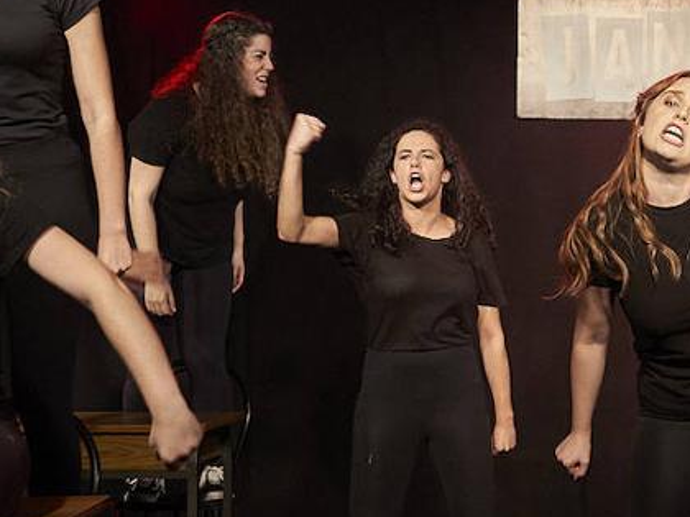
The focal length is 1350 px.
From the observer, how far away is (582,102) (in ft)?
22.3

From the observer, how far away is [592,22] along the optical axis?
6.76m

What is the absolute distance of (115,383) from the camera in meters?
6.24

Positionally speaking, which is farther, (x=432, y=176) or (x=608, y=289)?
(x=432, y=176)

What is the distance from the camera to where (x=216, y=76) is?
225 inches

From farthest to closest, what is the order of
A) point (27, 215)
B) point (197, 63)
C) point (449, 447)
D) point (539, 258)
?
1. point (539, 258)
2. point (197, 63)
3. point (449, 447)
4. point (27, 215)

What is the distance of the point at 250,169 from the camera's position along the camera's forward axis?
5.81m

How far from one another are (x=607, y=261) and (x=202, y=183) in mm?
2681

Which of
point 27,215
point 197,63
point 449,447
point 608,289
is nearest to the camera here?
point 27,215

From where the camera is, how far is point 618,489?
6.74 meters

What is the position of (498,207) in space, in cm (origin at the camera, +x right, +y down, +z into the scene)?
(78, -26, 686)

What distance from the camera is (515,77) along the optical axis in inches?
269

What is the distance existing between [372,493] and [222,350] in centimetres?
161

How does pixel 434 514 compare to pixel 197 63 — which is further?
pixel 434 514

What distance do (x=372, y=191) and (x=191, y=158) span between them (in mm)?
1284

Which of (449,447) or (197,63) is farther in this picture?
(197,63)

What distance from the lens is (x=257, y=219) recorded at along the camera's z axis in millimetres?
6970

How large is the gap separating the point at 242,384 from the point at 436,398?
1.83 meters

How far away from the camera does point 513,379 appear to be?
6.92m

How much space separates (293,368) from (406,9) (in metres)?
1.91

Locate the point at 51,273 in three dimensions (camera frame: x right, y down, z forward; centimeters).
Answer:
(-59, 3, 291)

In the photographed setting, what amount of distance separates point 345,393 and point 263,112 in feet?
5.71

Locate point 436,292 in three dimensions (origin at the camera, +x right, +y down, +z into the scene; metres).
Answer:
(0.31, 0.12, 4.58)
